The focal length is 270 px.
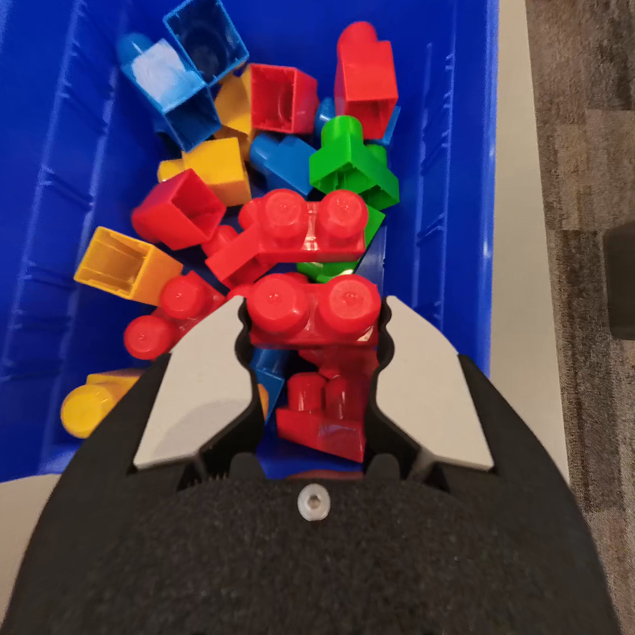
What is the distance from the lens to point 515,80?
0.776 ft

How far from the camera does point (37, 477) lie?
0.608ft

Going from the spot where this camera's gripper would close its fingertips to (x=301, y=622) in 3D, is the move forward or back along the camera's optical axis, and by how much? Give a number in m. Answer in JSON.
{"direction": "back", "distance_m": 0.107}

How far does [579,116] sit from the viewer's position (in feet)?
3.432

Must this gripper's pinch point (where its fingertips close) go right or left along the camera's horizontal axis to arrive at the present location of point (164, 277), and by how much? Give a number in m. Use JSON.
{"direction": "left", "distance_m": 0.094}

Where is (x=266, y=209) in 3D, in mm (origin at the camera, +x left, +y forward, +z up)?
(26, 136, 55)

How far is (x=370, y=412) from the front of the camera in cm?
7.3

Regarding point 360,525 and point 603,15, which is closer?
point 360,525

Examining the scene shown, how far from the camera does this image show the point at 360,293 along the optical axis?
0.367ft

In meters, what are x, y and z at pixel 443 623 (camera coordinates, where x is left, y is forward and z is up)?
(-0.017, 0.037, -0.042)

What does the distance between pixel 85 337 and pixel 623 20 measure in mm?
2084

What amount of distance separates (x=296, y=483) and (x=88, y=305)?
17.1 cm

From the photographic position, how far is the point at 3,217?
0.115 meters

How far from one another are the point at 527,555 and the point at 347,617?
0.033m

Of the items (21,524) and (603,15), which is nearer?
(21,524)

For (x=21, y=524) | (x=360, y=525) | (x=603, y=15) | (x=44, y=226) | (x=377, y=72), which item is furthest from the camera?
(x=603, y=15)

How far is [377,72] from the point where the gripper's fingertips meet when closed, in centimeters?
14.1

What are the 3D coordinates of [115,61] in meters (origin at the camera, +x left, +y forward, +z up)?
(0.121, 0.160, 0.153)

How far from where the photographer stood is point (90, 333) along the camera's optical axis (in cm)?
15.9

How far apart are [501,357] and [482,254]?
14.1 centimetres

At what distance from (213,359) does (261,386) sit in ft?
0.271

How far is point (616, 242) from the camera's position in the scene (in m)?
0.971

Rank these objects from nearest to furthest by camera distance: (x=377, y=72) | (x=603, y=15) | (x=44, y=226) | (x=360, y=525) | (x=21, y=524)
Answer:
(x=360, y=525) < (x=44, y=226) < (x=377, y=72) < (x=21, y=524) < (x=603, y=15)

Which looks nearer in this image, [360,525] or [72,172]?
[360,525]

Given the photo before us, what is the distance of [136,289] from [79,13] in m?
0.145

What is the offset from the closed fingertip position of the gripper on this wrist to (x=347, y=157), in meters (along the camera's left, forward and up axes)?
(-0.017, 0.006, 0.080)

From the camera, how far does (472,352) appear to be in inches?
4.45
